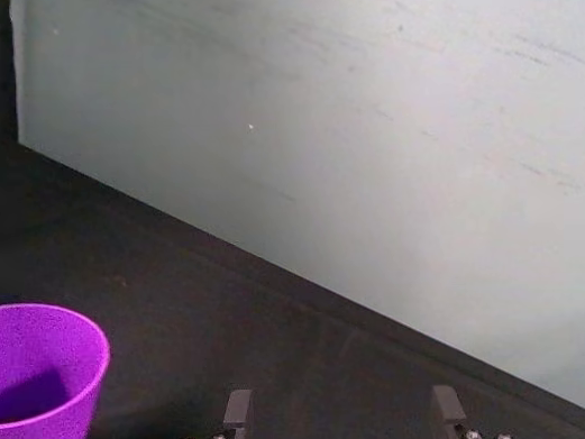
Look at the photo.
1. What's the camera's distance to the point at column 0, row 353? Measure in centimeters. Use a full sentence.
The range from the camera to the point at column 0, row 353 is 19.6cm.
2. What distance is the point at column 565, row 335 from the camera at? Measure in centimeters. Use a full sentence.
The image puts the point at column 565, row 335 at a depth of 65.8cm.
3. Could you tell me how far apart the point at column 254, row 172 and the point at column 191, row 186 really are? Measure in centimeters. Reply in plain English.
Straight-line distance, the point at column 254, row 172 to the point at column 191, row 186: 13.4cm.
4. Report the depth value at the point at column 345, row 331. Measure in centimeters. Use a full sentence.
From the viewpoint of this photo, the point at column 345, row 331 is 38.3cm away.
